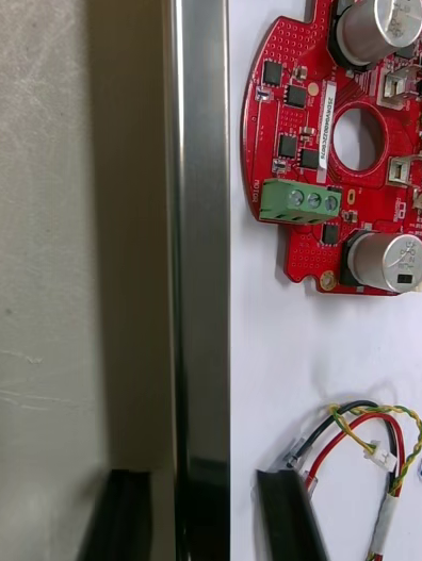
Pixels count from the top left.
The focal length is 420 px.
Where along the depth axis is the round red circuit board located at <357, 141>, counting from the camera? Tell me briefly.

Approximately 5.3 inches.

Between the bare table located at <54, 258> and pixel <401, 64>, what's closest to the camera? Answer in a sentence.

That would be the bare table located at <54, 258>.

which is deeper pixel <315, 266> or pixel <80, 183>
Answer in a sentence.

Pixel <315, 266> is the farther one.

